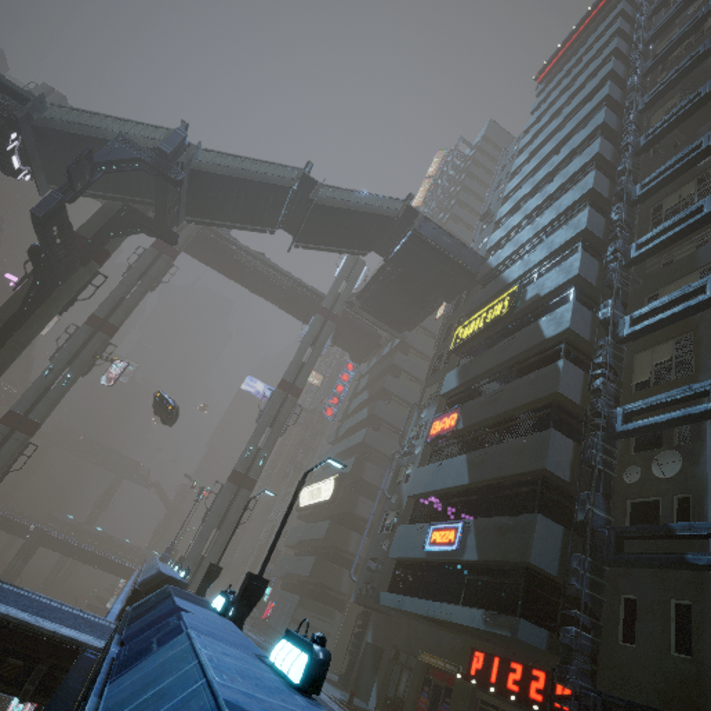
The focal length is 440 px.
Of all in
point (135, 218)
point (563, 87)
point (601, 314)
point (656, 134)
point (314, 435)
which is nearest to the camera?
point (601, 314)

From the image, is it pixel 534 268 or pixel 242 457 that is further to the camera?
pixel 242 457

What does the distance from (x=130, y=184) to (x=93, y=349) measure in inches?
561

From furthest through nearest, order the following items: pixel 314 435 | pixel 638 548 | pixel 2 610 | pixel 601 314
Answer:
pixel 314 435
pixel 601 314
pixel 638 548
pixel 2 610

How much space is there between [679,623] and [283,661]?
11.7 meters

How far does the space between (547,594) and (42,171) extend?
31.0m

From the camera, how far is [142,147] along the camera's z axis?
77.4 ft

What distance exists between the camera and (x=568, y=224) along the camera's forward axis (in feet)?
70.7

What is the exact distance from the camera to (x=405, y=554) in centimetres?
1864

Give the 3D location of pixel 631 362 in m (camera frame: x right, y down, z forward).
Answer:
(10.94, 0.31, 17.18)

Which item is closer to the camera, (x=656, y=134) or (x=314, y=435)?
(x=656, y=134)

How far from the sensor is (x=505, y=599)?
1280 centimetres

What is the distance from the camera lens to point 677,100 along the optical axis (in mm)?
24964

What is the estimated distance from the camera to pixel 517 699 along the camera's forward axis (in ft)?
42.6

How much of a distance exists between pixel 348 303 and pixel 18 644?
1369 inches

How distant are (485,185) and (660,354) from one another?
5180cm

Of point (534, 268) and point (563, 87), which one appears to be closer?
point (534, 268)

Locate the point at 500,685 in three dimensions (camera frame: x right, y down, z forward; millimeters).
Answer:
(4894, 11125, 14131)

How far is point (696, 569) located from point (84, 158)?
1039 inches

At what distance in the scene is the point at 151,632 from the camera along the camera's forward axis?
6.33 meters

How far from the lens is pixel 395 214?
30350 millimetres

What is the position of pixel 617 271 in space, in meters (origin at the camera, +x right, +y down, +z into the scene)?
(10.51, -3.32, 17.59)

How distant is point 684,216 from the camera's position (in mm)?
16280
